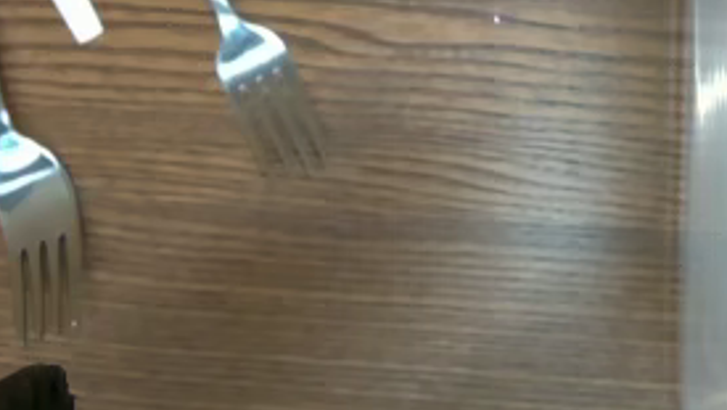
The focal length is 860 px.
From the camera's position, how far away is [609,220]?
284 mm

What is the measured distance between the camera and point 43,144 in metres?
0.307

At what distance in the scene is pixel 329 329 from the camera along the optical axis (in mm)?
295

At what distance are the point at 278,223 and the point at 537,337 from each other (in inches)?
3.70

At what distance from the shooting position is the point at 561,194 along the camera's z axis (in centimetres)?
28.6

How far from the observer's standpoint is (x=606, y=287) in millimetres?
284

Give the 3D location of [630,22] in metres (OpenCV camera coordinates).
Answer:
(0.092, -0.063, 0.283)

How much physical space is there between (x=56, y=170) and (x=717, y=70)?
0.741 ft

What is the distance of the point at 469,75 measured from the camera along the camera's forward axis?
0.950 ft

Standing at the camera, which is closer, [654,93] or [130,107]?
[654,93]

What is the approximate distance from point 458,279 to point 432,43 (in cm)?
8.0

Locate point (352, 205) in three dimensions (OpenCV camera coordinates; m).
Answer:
(-0.002, 0.000, 0.294)

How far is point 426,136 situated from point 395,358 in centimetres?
7.4

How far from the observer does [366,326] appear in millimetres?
294

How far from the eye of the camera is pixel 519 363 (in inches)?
11.31

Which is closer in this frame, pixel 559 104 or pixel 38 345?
pixel 559 104

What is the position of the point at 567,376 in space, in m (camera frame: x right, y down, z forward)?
(0.068, 0.057, 0.285)

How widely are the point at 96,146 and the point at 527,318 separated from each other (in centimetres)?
15.5

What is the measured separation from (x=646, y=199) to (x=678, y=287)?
3.1 cm

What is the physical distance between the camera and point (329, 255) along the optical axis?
29.5 cm

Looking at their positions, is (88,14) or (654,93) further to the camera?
(88,14)
